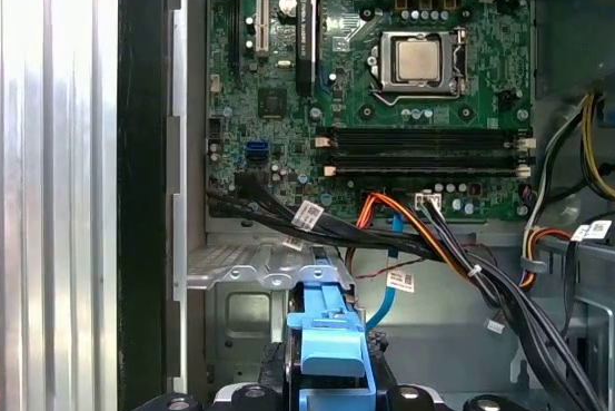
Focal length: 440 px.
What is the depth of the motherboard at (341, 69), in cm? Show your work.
Real span ≈ 24.4 cm
Opposite edges: (209, 69), (532, 69)
Span in pixels = 532 - 209 = 323 px
Distance from the camera = focal length · real span / span in pixels = 440 · 24.4 / 323 = 33.2 cm
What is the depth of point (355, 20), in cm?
33.2
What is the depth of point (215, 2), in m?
0.331
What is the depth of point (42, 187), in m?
0.350
